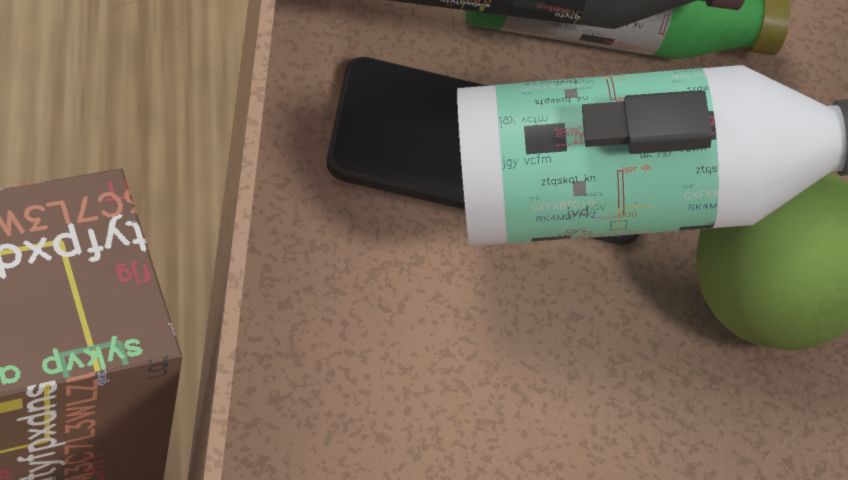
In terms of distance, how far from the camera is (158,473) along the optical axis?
464mm

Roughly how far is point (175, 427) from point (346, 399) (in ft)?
0.225

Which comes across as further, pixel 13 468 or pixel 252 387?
pixel 252 387

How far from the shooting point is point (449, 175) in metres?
0.654

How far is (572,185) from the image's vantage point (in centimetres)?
55.9

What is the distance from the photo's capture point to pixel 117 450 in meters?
0.439

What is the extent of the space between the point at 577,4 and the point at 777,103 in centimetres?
11.2

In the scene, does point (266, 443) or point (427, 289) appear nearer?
point (266, 443)

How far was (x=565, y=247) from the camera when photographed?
656 millimetres

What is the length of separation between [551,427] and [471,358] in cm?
4.4

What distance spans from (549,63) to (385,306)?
0.549 ft

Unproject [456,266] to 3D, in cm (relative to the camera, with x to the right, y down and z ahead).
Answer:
(1.4, 1.1, 63.8)

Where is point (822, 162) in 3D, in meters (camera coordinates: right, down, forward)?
(0.154, -0.030, 0.570)

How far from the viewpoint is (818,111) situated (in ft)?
1.873

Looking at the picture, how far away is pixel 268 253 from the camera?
622mm

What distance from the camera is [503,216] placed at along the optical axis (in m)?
0.566

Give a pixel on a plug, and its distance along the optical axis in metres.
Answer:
(650, 122), 0.544 metres

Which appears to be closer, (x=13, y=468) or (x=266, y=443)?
(x=13, y=468)
